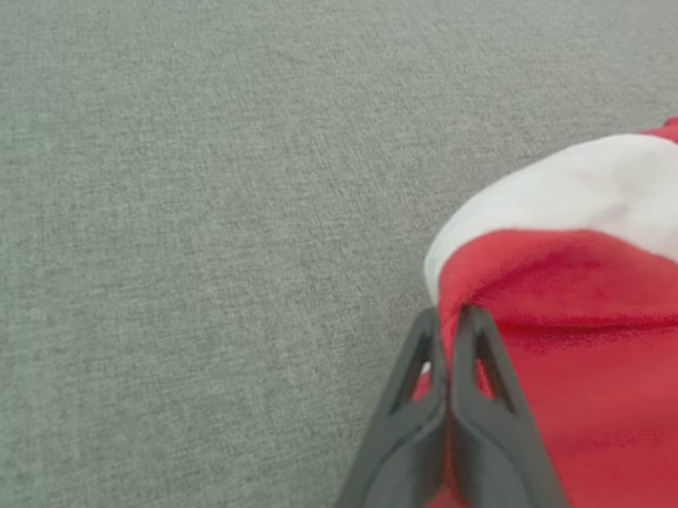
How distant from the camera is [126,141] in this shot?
21.5 centimetres

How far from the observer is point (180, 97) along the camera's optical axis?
0.234m

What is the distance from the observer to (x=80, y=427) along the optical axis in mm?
152

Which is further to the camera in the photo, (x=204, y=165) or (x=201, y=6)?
(x=201, y=6)

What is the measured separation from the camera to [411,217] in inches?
7.96

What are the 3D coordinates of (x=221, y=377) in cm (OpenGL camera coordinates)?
(-3.1, -3.3, -16.1)

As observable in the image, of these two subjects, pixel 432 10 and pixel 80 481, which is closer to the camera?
pixel 80 481

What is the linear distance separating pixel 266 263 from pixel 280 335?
26mm

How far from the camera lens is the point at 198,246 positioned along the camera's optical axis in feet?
0.616

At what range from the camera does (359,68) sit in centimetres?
25.7

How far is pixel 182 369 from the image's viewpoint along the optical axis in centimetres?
16.2

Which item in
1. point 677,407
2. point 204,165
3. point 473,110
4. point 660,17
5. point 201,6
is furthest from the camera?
point 660,17

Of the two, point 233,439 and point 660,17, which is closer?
point 233,439

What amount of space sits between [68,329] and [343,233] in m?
0.082

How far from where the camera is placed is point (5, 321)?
0.552ft

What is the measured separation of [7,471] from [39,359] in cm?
2.9

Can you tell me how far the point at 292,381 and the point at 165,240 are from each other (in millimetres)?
60

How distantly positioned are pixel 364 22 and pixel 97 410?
0.681 feet

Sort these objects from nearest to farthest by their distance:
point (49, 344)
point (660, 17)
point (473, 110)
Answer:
point (49, 344) → point (473, 110) → point (660, 17)

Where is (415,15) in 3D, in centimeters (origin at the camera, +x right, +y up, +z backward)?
(3.7, 11.5, -29.4)

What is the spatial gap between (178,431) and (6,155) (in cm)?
11.3

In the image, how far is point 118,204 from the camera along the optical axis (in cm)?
19.6

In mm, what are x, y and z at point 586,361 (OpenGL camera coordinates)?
(63, -27, -142)
